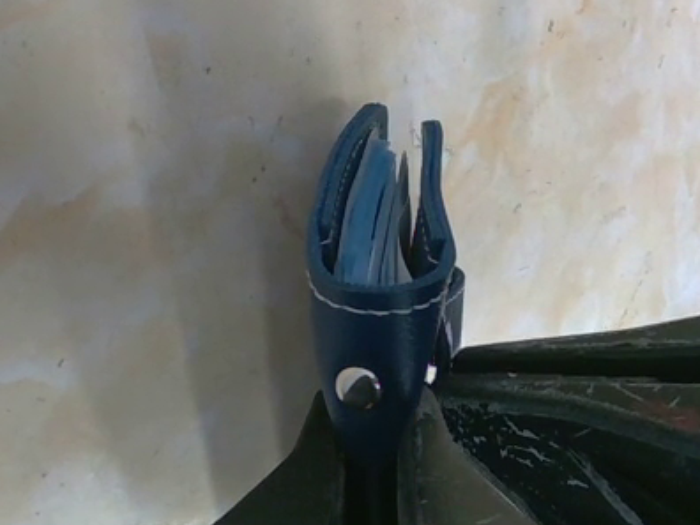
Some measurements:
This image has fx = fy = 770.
> How far back from the lens is pixel (407, 250) (metres)? Answer in JSON.
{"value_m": 0.13}
> How far back from the lens is pixel (15, 168) (metres)? Answer in JSON.
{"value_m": 0.12}
> How far back from the lens is pixel (262, 114) (metres)? Answer in JSON.
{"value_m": 0.15}
